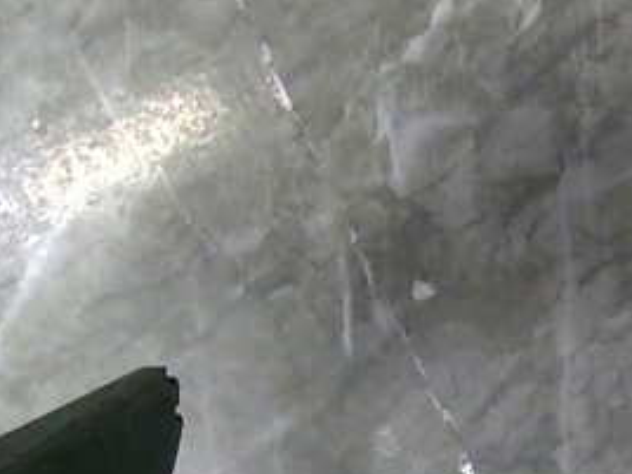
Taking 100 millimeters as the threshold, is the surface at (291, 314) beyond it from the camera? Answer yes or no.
yes
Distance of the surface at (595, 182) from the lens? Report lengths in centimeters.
It's roughly 21.7 centimeters from the lens.
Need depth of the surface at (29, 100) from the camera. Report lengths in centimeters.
I'd estimate 21.7 centimeters.
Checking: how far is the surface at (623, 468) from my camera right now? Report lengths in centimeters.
That's 22.5 centimeters.
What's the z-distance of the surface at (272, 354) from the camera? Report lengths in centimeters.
It's about 22.2 centimeters away.
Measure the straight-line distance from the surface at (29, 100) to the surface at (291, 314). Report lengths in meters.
~0.074 meters
